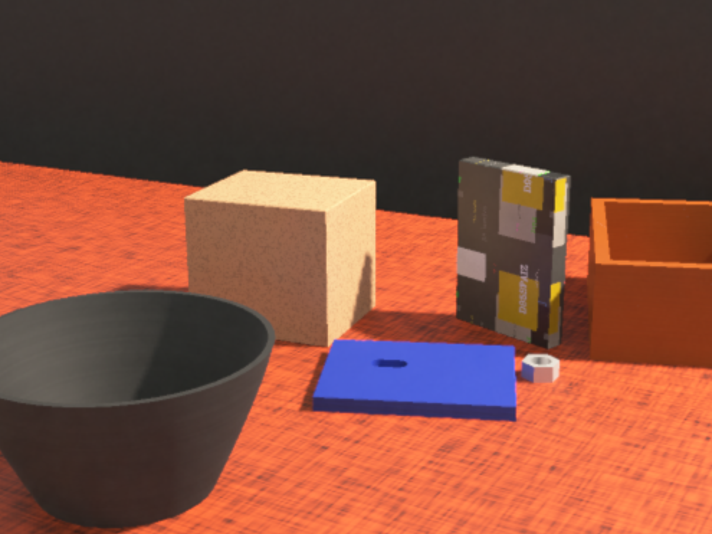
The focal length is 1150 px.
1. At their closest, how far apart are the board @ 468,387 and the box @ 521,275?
2.8 cm
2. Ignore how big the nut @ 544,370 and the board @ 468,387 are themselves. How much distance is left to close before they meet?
0.4 cm
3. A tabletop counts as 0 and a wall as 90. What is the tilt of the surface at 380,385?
0°
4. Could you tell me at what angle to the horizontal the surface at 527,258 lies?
90°
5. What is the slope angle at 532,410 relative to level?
0°
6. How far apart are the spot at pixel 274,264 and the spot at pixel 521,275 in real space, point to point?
15.7 cm
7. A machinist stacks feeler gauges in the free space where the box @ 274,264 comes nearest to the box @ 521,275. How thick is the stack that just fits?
5.9 cm
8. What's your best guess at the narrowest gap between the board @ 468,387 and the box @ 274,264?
0.9 cm
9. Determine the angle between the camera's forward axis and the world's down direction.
73°
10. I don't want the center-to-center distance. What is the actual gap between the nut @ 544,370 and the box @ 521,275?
3.3 cm
